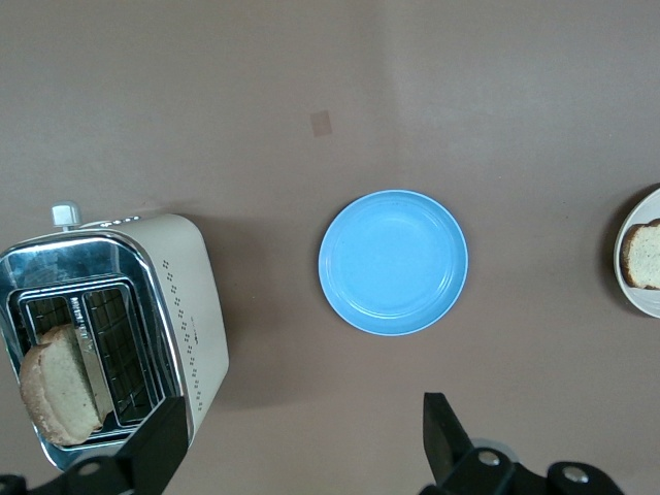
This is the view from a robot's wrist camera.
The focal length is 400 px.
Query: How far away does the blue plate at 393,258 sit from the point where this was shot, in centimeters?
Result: Looks like 54 centimeters.
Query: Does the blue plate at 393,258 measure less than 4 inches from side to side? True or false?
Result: False
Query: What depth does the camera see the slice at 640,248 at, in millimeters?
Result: It's roughly 534 millimeters from the lens.
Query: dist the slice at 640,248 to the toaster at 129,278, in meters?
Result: They're about 0.63 meters apart.
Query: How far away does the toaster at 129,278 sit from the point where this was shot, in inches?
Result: Maybe 14 inches.
